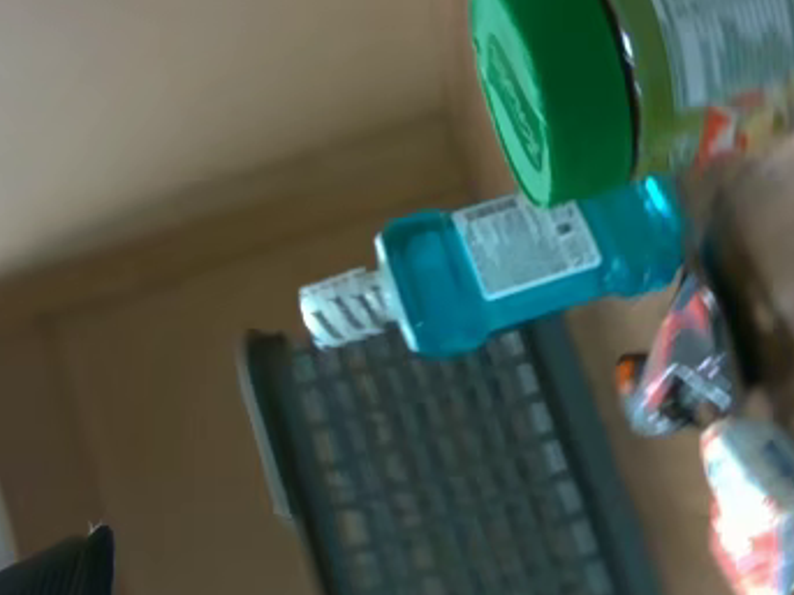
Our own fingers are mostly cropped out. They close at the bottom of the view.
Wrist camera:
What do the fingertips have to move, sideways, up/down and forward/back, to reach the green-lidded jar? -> Right by 4.3 centimeters / up by 5.5 centimeters / forward by 11.4 centimeters.
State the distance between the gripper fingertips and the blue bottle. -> 25.2 centimeters.
